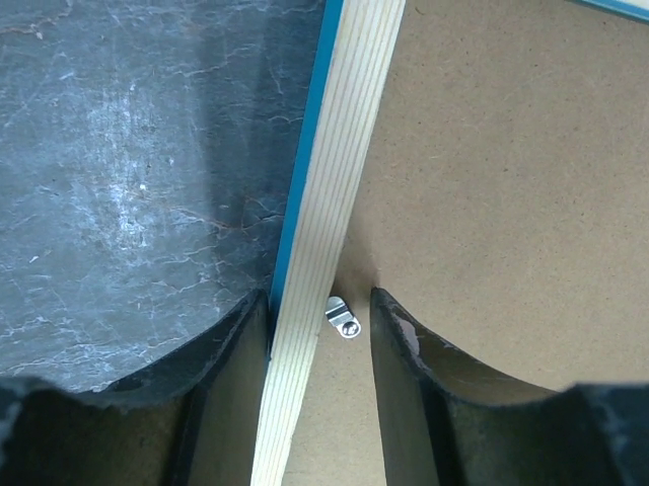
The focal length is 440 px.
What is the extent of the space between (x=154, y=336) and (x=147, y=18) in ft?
0.33

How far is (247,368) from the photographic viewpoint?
106 millimetres

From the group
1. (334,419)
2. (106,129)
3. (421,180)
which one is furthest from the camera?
(334,419)

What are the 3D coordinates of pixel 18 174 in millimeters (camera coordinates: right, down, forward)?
(-86, -19, 122)

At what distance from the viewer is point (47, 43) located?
0.11m

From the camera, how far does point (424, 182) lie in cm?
14.1

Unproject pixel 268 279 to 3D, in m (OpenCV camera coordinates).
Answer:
(-0.019, 0.013, 0.152)

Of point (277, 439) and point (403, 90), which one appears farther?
point (277, 439)

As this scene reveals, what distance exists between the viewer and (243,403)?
0.10 meters

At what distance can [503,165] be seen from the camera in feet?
0.47

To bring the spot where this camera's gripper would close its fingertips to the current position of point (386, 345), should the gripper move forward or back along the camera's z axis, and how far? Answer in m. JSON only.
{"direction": "back", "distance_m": 0.041}

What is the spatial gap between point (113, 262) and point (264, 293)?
0.160 ft

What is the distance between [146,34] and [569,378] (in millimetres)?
205

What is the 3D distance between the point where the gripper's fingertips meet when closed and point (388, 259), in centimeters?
2.8

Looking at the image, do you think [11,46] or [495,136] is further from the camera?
[495,136]

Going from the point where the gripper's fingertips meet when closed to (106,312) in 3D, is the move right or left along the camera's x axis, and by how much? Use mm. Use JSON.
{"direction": "left", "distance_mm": 71}

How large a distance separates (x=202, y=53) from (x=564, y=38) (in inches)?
4.05

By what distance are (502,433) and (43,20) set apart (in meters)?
0.13

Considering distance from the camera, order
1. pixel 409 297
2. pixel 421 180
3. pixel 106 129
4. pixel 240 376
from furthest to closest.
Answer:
1. pixel 409 297
2. pixel 421 180
3. pixel 106 129
4. pixel 240 376

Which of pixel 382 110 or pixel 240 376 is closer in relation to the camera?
pixel 240 376

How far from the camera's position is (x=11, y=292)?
0.14 meters

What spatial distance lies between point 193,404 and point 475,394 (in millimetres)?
42

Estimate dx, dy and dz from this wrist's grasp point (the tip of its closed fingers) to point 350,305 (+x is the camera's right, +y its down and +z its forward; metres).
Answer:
(0.012, 0.003, 0.009)

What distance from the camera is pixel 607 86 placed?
0.444ft

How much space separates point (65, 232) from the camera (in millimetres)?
131

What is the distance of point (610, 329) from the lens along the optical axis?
0.18 metres

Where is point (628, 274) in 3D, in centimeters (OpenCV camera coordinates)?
(11.9, 1.3, 17.1)
